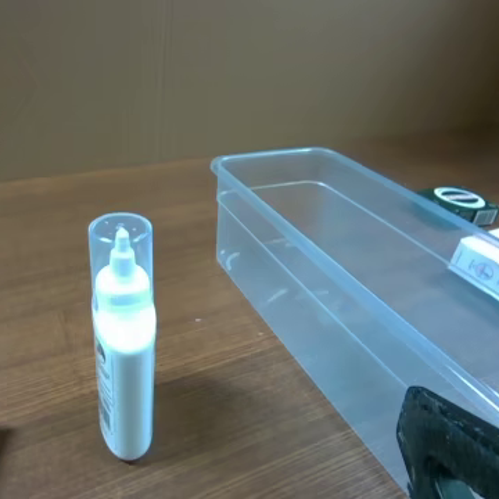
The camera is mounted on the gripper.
Would you say the container at (361, 234) is closer to the viewer than the small white bottle, or farther from the viewer?
1. closer 2. farther
Answer: 2.
With the small white bottle as reference, choose right or left: where is the container at (361, 234) in the image?
1. left 2. right
Answer: 2.
